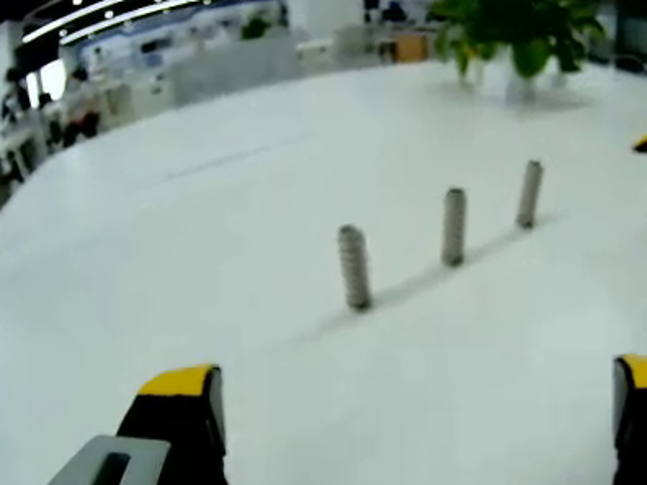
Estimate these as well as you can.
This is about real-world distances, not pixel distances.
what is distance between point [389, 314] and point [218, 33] Roughly 564.5 centimeters in a straight line.
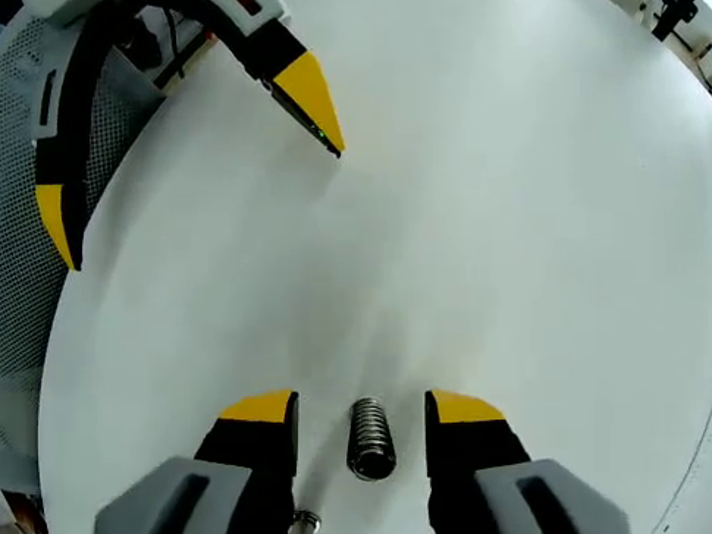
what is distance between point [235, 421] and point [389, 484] Roughly 9.3 centimeters in a straight line.
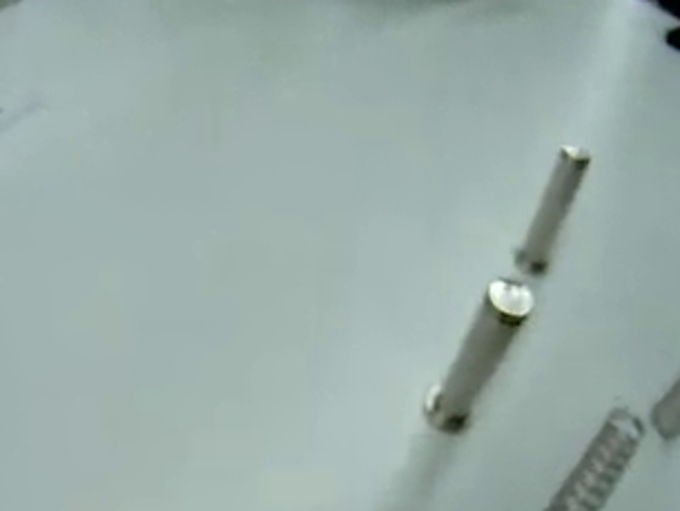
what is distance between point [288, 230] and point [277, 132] Roughly 8.2 centimeters in a straight line.
